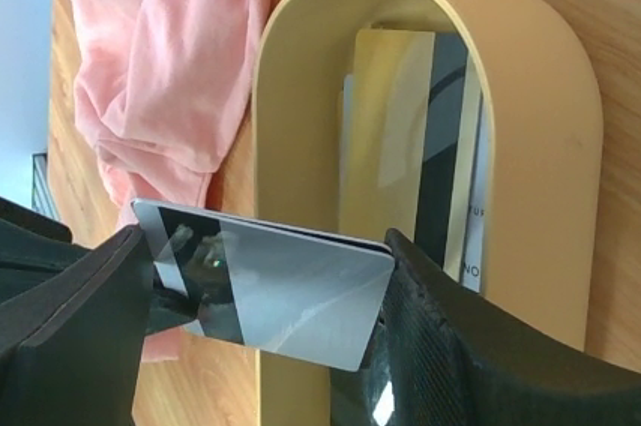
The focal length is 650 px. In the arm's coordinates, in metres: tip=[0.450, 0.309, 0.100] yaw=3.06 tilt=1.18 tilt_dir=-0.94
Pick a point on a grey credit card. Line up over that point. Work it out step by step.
Grey credit card: pixel (284, 285)
Spot straight below the gripper: (263, 239)
Error right in the image ≈ 0.004 m
Error up in the image ≈ -0.011 m
Image right, in the arm's axes = (cos(yaw), sin(yaw)) = (cos(3.06), sin(3.06)) = (-0.997, 0.082)
Image up, in the arm's axes = (-sin(yaw), cos(yaw)) = (-0.082, -0.997)
Move = error right * image right + error up * image up = 0.004 * (-0.997, 0.082) + (-0.011) * (-0.082, -0.997) = (-0.003, 0.011) m
Target = tip + move = (0.450, 0.309) + (-0.003, 0.011) = (0.447, 0.320) m
Distance to move = sqrt((-0.003)^2 + 0.011^2) = 0.011 m
Lined up already (within 0.02 m)? 0.011 < 0.02, so yes
